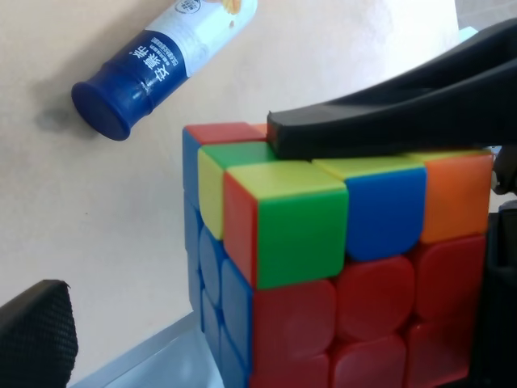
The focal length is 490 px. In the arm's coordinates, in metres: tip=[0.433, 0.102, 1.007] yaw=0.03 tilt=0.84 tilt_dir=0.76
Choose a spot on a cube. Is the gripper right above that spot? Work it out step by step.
Cube: at (339, 283)
Going straight down, the gripper lands at: (276, 309)
Error right in the picture ≈ -0.001 m
Error up in the picture ≈ 0.007 m
Picture right, in the arm's axes = (cos(yaw), sin(yaw)) = (cos(0.03), sin(0.03)) = (1.000, 0.030)
Picture up, in the arm's axes = (-sin(yaw), cos(yaw)) = (-0.030, 1.000)
Move = error right * picture right + error up * picture up = -0.001 * (1.000, 0.030) + 0.007 * (-0.030, 1.000) = (-0.001, 0.007) m
Target = tip + move = (0.433, 0.102) + (-0.001, 0.007) = (0.432, 0.109) m
Length of the move = sqrt((-0.001)^2 + 0.007^2) = 0.007 m
Lined up (within 0.02 m)? 0.007 < 0.02, so yes
